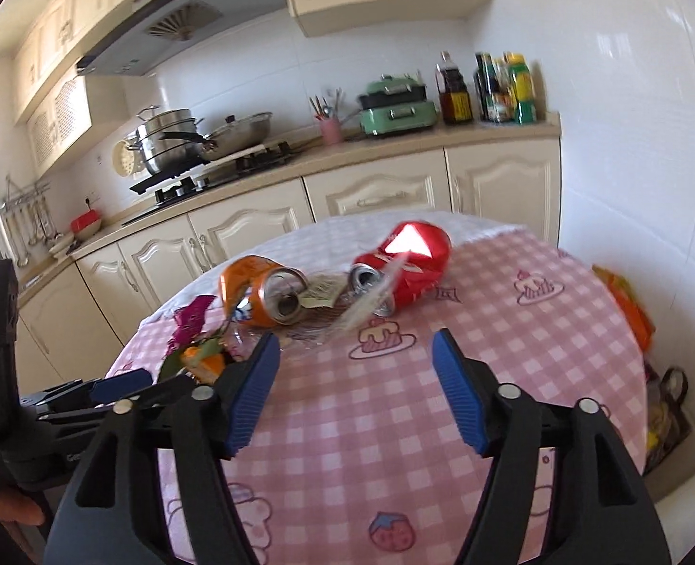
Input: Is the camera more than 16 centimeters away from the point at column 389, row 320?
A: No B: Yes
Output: B
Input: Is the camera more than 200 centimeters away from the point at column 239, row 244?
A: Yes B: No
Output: B
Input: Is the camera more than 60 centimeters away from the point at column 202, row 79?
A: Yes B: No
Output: A
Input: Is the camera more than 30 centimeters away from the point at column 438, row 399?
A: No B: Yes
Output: A
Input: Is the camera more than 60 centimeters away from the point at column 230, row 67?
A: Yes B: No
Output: A
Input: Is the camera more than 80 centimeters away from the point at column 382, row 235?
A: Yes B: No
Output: B
